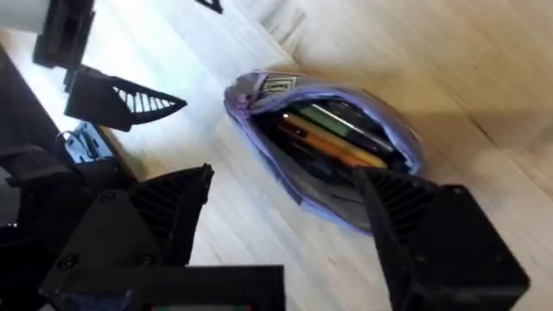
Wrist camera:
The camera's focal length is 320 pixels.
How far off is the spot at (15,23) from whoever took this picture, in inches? It's roughly 8.2 in from the lens.
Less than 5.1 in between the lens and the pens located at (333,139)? no
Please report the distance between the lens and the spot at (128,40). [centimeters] 45.5 cm or so.
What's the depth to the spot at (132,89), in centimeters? About 29.3 cm.
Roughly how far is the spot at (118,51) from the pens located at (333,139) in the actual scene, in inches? Somewhere around 13.8 in.
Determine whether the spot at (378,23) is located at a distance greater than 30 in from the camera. no
